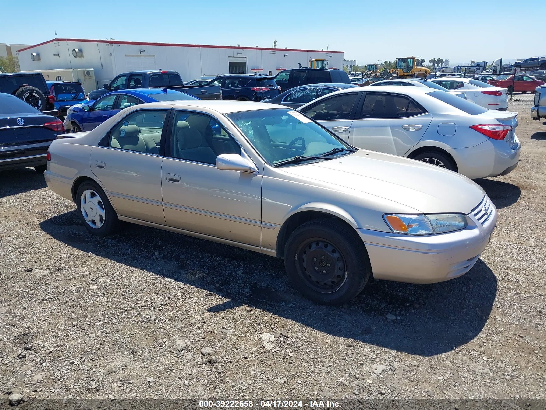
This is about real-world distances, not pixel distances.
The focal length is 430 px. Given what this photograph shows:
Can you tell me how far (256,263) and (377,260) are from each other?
4.95 feet

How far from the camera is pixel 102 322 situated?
11.3 ft

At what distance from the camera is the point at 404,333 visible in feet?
10.6

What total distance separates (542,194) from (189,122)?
5.49 m

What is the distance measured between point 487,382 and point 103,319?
282cm

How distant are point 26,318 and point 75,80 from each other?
114ft

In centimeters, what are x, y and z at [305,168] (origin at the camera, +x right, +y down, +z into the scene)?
(29, -33, 384)

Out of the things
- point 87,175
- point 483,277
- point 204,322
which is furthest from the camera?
point 87,175

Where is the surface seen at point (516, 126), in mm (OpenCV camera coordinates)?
(3770, -1221, 6707)

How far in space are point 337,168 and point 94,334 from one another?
7.91ft

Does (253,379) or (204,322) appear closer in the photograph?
(253,379)

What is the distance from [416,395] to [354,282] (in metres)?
0.97

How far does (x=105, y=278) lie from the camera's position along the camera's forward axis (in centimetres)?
417

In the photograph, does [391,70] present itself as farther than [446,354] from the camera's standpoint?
Yes

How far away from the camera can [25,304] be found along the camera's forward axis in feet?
12.2

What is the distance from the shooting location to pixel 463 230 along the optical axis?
3.31 metres

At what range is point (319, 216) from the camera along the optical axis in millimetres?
3643

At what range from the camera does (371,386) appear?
2.70m

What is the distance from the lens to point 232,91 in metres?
18.0

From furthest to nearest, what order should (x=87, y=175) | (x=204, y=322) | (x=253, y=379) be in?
1. (x=87, y=175)
2. (x=204, y=322)
3. (x=253, y=379)

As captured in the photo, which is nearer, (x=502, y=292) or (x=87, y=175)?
(x=502, y=292)

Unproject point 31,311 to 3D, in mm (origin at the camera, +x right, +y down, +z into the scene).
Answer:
(-2019, 890, 3617)

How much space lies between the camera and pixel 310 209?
3.50 metres
